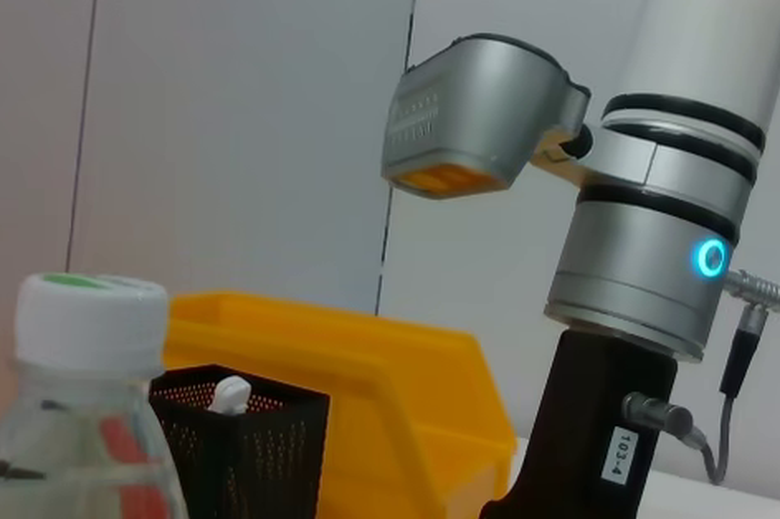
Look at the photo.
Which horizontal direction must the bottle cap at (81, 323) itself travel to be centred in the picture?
Right.
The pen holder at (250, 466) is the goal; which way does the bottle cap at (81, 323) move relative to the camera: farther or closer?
Farther.
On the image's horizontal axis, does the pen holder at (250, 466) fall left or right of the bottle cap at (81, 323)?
Right.
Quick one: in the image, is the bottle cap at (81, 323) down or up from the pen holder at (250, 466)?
Up.
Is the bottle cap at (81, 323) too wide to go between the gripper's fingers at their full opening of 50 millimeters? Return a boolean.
False
